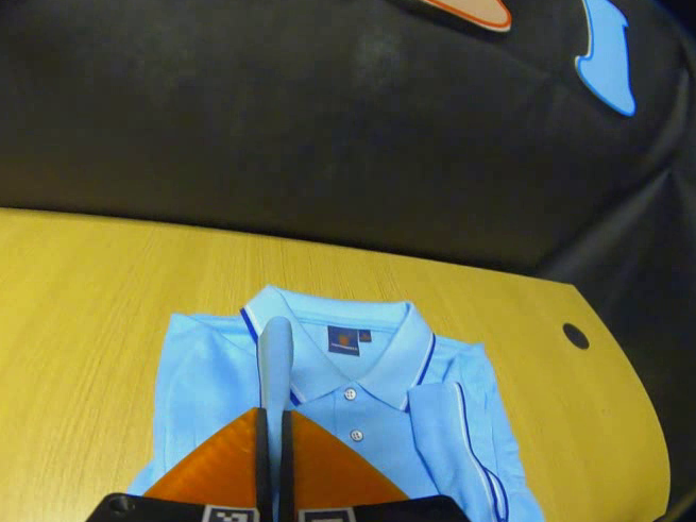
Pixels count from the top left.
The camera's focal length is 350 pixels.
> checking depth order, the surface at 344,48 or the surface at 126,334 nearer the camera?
the surface at 126,334
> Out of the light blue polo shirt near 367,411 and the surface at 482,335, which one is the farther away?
the surface at 482,335
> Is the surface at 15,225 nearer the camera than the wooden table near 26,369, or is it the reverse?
the wooden table near 26,369
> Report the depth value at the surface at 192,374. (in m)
0.178m
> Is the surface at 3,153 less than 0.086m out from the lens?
no
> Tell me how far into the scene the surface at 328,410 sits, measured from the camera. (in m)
0.193m
